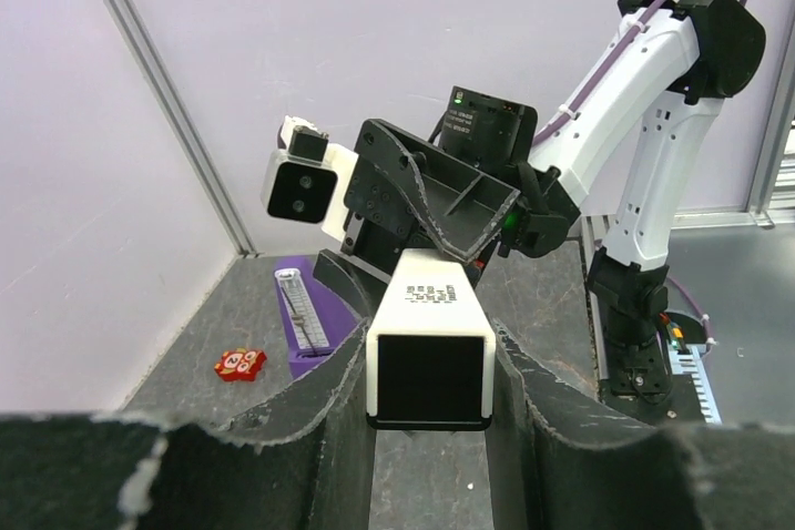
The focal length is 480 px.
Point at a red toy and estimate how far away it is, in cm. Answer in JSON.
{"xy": [240, 363], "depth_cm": 74.3}
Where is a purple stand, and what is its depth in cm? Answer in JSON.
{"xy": [338, 322], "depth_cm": 66.6}
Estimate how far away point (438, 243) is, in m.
0.216
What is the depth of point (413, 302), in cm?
13.5
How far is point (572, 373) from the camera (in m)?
0.642
